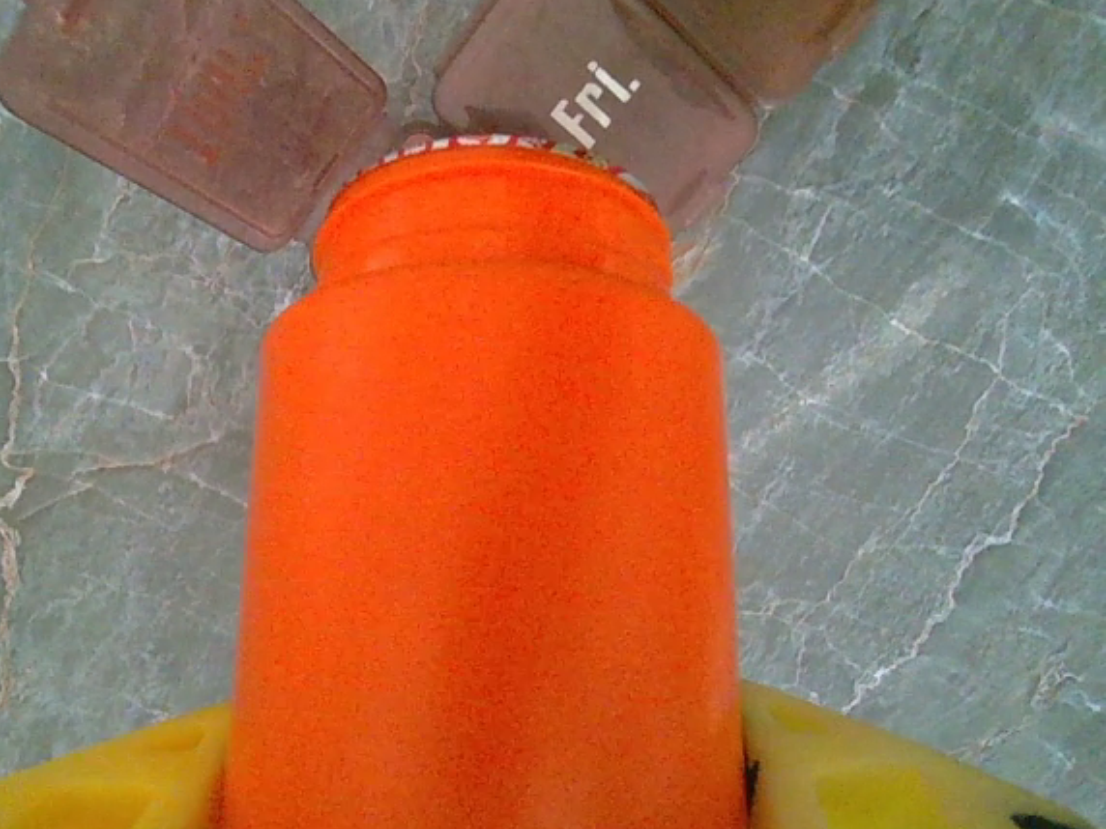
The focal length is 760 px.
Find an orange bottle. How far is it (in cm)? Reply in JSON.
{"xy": [490, 710], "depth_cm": 6.3}
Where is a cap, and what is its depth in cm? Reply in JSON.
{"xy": [575, 62], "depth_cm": 10.1}
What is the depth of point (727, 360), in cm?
13.5
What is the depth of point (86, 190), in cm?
12.2
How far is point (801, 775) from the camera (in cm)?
6.9
